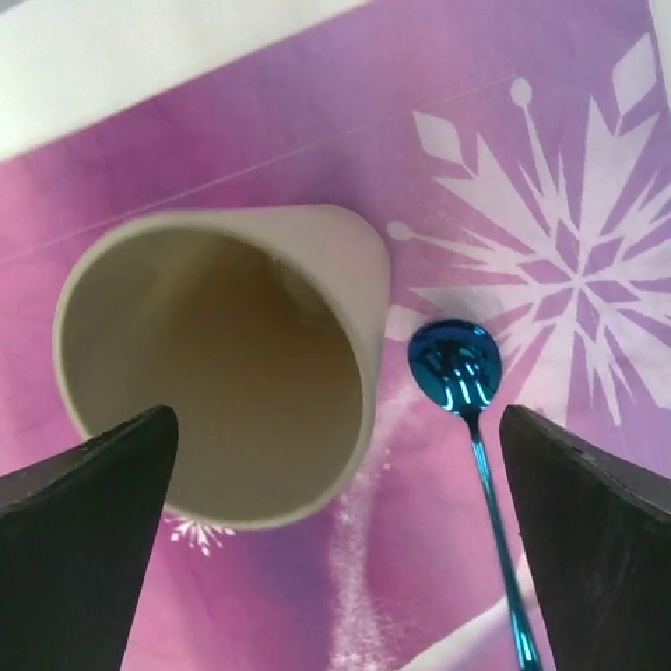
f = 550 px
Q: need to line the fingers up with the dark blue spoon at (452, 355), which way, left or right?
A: Easy: right.
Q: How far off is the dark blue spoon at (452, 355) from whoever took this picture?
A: About 22.6 centimetres.
